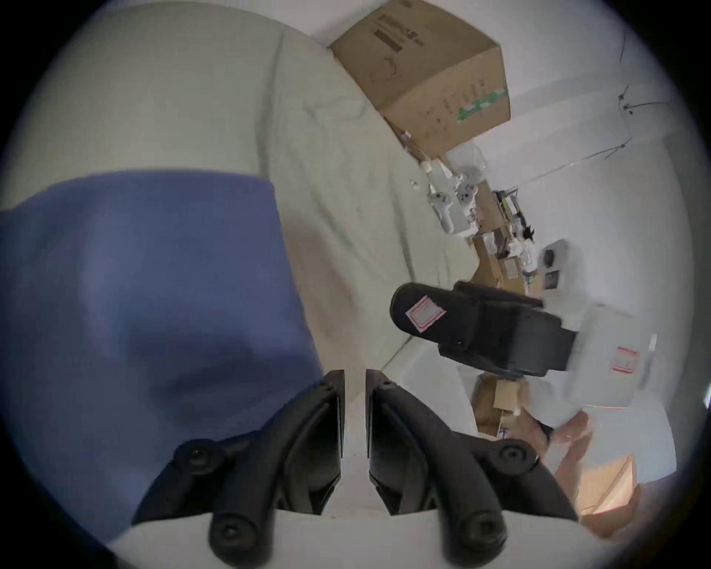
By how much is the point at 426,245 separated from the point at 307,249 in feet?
0.99

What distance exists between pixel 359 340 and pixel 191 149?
0.24 m

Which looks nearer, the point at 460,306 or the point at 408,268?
the point at 460,306

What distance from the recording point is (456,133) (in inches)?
28.43

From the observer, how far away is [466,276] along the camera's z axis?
24.61 inches

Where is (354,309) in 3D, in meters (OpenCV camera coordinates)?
(-0.001, 0.024, 0.211)

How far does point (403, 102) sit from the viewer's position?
0.51 metres

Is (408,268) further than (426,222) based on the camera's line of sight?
No

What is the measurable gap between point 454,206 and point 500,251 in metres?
0.99

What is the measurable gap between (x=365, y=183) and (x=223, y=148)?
21.3cm

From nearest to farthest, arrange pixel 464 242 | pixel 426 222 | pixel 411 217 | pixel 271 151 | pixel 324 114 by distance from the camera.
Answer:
pixel 271 151
pixel 324 114
pixel 411 217
pixel 426 222
pixel 464 242

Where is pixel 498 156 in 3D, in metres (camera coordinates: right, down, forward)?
(1.651, -1.492, 1.771)

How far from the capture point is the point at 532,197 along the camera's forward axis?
1.83 metres

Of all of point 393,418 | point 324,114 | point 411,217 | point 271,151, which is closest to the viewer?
point 393,418

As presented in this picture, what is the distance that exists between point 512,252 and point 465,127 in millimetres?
1081

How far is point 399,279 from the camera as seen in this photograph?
289 mm

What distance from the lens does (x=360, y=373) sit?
193 mm

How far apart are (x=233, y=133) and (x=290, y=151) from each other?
0.07 m

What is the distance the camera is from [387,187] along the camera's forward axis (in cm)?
35.9

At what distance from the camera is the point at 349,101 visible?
1.281ft

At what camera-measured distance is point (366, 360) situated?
8.04 inches

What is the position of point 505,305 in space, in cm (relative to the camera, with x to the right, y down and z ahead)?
(8.3, 1.1, 9.7)

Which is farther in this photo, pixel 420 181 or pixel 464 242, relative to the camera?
pixel 464 242
